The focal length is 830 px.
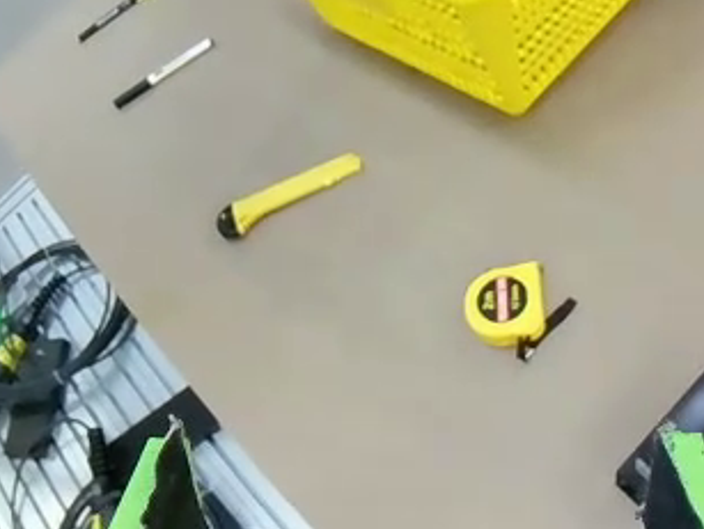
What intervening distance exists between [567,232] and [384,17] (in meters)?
0.256

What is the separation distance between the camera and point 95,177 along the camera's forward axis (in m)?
0.891

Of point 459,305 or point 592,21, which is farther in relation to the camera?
point 592,21

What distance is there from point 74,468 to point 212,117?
1.358ft

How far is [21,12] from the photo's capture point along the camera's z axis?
3.060 meters

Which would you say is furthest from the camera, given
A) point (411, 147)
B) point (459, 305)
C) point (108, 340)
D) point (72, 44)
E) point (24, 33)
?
point (24, 33)

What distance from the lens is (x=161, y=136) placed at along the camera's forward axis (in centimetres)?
88.5

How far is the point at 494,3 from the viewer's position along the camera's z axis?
1.882 feet

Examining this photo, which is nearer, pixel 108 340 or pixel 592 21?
pixel 592 21

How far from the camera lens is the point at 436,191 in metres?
0.709

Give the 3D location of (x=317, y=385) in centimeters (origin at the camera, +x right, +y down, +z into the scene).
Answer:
(-2.8, 9.6, 65.2)

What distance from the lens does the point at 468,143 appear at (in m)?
0.724

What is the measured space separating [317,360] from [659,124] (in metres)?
0.344

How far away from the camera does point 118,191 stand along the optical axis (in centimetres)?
86.3

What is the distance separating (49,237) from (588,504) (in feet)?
2.680

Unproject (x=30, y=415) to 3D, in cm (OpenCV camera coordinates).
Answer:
(-37.6, 18.0, 91.9)

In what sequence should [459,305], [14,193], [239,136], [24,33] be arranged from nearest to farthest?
1. [459,305]
2. [239,136]
3. [14,193]
4. [24,33]

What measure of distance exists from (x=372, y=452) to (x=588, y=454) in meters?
0.158

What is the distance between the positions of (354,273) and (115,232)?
280 mm

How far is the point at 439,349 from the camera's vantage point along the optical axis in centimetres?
63.0

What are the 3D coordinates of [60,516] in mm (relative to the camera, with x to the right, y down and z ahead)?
(-319, 277, 847)

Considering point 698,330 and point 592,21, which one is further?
point 592,21

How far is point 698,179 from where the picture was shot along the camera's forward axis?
62.0 centimetres
